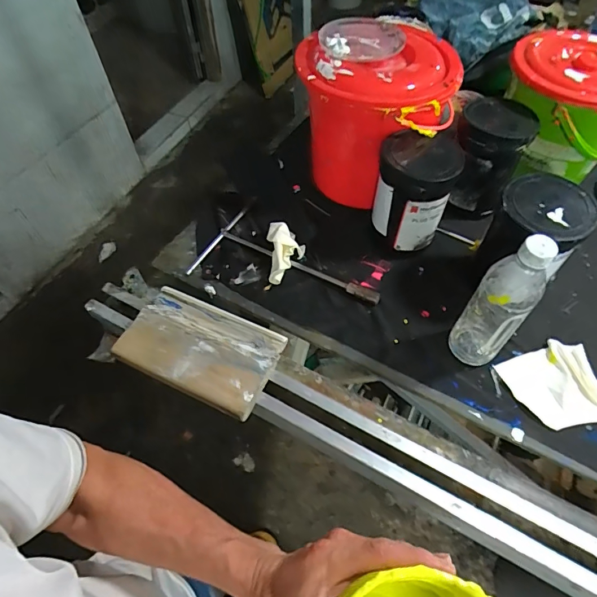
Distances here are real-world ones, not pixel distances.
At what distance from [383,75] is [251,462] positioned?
1.075m

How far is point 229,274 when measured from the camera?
62.8 cm

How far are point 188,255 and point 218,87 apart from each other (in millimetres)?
1856

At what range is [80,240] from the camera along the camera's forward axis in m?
1.714

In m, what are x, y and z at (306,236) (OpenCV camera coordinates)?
(0.014, -0.104, 0.683)

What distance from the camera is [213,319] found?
0.539 metres

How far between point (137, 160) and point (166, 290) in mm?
1754

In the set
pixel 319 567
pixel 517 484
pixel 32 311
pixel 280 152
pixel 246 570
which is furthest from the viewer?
pixel 32 311

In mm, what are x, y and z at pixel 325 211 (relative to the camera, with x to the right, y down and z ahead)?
(46, -150, 707)

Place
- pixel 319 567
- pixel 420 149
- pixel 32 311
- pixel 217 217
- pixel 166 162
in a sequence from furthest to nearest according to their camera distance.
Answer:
pixel 166 162
pixel 32 311
pixel 217 217
pixel 420 149
pixel 319 567

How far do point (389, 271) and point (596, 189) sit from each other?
1.318 ft

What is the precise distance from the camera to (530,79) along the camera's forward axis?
55.0 centimetres

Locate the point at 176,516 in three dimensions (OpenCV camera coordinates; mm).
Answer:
(-104, 185, 348)

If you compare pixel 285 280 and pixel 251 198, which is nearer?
pixel 285 280

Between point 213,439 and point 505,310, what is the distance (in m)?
1.042

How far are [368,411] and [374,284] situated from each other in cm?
19.5

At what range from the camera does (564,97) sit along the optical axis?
1.770 feet

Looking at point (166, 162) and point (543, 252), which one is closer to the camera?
point (543, 252)

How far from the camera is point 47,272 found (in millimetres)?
1618

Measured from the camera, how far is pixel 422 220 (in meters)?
0.567

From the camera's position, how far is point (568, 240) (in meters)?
0.458

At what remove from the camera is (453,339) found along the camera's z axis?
552 mm

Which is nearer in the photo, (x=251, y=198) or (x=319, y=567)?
(x=319, y=567)
